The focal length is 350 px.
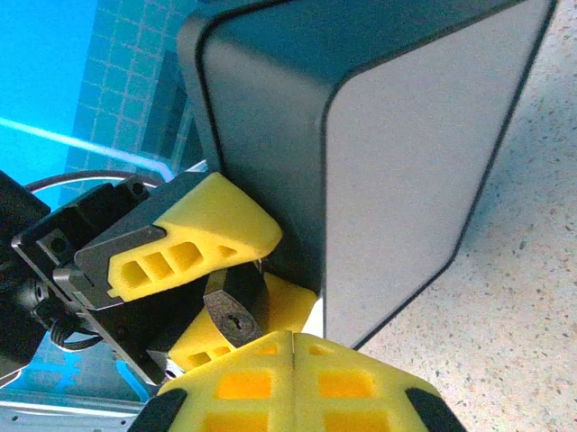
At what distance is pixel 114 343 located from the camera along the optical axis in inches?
5.91

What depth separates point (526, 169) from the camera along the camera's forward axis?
222 millimetres

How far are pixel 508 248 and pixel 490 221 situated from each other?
25 mm

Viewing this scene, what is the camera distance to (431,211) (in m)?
0.171

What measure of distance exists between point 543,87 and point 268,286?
0.734 feet

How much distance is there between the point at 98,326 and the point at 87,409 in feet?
2.408

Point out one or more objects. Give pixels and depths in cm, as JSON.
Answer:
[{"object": "dark tin box", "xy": [389, 153], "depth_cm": 11.8}, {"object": "padlock", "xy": [233, 316], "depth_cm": 11.5}, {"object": "speckled tabletop", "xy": [531, 298], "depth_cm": 19.8}]

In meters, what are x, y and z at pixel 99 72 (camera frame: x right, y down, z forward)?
(-0.313, -0.243, 0.575)

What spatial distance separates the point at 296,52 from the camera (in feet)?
0.312

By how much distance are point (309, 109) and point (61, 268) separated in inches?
4.45

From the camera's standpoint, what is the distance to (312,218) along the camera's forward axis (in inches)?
4.41

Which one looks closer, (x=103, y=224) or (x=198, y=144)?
(x=103, y=224)

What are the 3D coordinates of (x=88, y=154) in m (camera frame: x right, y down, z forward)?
(-0.349, -0.114, 0.608)

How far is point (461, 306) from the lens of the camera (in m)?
0.242

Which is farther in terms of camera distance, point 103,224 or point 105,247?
point 103,224

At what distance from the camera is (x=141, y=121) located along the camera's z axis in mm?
609

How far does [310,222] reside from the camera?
4.48 inches

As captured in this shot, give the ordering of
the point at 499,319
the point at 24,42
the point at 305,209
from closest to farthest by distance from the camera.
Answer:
the point at 305,209
the point at 499,319
the point at 24,42
